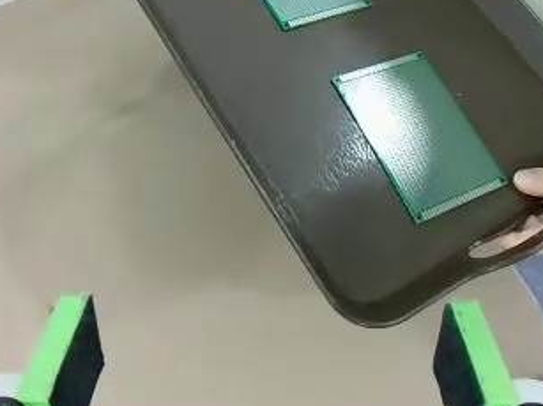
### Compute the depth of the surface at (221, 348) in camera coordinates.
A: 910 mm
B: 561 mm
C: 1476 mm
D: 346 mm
B

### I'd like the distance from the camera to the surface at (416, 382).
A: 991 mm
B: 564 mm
B

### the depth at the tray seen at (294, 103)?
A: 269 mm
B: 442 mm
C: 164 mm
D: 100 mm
B

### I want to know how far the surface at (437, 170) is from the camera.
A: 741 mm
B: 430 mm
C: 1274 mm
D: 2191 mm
B

